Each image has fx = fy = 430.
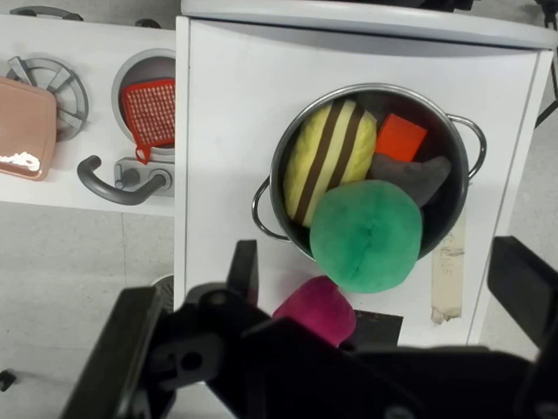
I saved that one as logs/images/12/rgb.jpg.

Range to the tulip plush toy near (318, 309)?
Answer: 306 millimetres
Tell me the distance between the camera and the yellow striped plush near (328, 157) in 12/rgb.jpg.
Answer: 266 millimetres
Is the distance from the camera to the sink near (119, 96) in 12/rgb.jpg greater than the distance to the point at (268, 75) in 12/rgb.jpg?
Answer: Yes
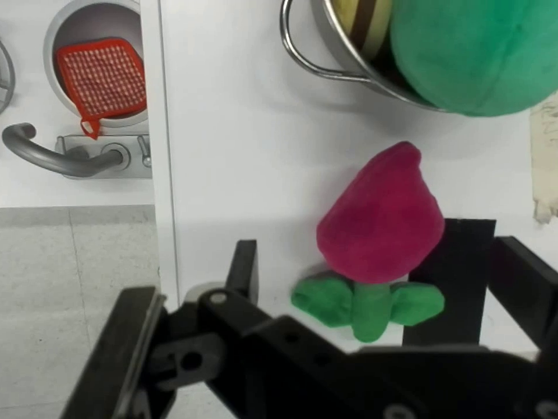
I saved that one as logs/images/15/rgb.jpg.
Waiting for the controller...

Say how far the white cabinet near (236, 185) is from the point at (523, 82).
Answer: 143 millimetres
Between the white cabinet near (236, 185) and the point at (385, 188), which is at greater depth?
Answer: The white cabinet near (236, 185)
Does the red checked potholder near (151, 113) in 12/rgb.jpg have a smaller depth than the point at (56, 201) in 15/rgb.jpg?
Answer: No
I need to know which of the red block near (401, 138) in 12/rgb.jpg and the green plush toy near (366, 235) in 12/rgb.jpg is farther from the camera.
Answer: The red block
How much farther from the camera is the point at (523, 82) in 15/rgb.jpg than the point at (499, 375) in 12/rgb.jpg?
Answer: 46 millimetres
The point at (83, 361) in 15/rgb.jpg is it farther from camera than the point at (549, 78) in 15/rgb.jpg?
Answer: Yes
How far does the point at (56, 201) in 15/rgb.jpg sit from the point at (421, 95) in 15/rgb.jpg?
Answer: 562 millimetres
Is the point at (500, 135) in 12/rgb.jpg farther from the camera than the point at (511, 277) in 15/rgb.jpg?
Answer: Yes
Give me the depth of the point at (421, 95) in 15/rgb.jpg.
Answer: 161 millimetres
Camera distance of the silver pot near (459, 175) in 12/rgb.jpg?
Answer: 258 millimetres
